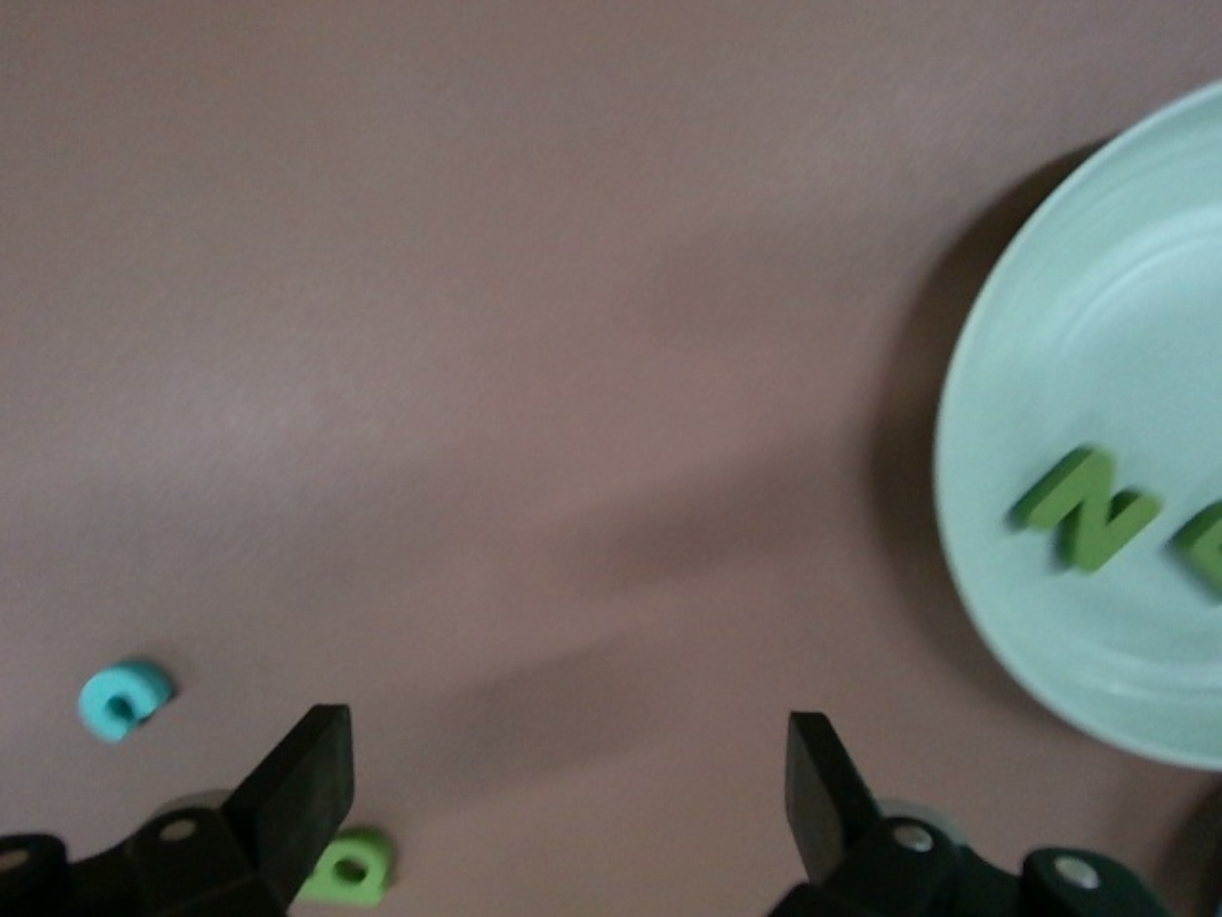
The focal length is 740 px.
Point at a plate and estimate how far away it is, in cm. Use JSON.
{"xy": [1089, 348], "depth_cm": 22.0}
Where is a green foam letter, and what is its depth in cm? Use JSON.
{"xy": [1072, 497], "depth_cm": 22.3}
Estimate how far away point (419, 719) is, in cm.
25.0
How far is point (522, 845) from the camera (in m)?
0.258
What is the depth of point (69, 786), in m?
0.257
